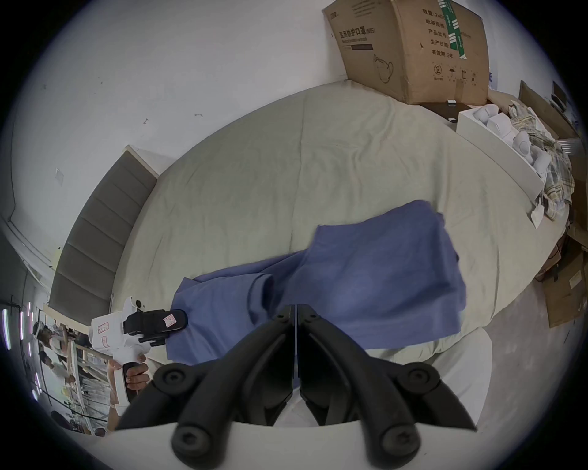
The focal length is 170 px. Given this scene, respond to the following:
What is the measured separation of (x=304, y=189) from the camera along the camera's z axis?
1.093 feet

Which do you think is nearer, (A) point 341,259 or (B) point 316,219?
(A) point 341,259

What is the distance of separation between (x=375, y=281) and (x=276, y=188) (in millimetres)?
270

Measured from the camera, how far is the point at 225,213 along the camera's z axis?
388mm

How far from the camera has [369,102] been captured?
461mm

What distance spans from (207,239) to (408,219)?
39.4 cm

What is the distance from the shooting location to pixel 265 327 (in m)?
0.080

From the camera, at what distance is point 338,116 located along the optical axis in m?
0.455

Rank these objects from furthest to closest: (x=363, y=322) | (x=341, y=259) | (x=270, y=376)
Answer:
(x=341, y=259) > (x=363, y=322) > (x=270, y=376)

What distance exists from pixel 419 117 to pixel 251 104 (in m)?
0.910

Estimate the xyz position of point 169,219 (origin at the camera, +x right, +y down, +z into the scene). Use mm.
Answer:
(-436, -55, 510)

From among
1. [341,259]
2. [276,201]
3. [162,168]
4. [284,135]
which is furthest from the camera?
[162,168]

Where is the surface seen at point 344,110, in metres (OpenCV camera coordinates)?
(0.171, -0.423, 0.472)

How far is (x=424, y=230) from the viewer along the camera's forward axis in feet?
0.642

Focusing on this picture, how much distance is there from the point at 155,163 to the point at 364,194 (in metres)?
1.447

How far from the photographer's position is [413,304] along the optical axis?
0.162m

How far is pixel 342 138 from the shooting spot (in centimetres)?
38.2

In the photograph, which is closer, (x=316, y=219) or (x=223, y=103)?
(x=316, y=219)

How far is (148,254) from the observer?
1.545ft

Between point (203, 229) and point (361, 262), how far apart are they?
0.364 m

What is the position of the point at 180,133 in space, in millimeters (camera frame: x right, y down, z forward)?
(-753, -681, 867)

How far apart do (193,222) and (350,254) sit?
16.24 inches
